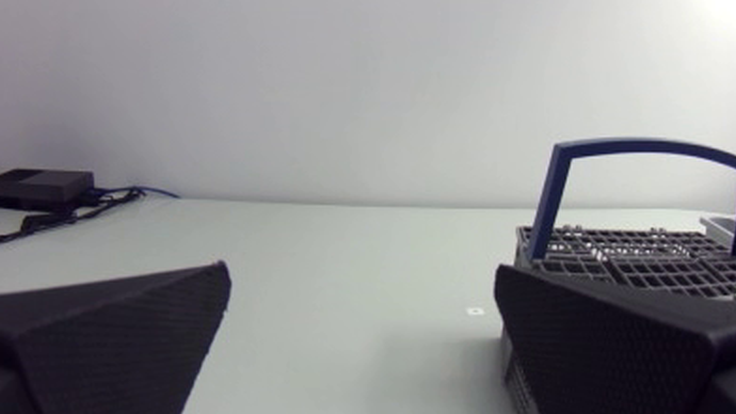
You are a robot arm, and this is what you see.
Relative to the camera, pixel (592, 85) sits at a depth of 75.5 cm.
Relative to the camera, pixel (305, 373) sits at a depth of 34.9 cm.
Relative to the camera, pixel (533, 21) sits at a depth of 71.2 cm.
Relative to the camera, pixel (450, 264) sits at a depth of 57.2 cm.
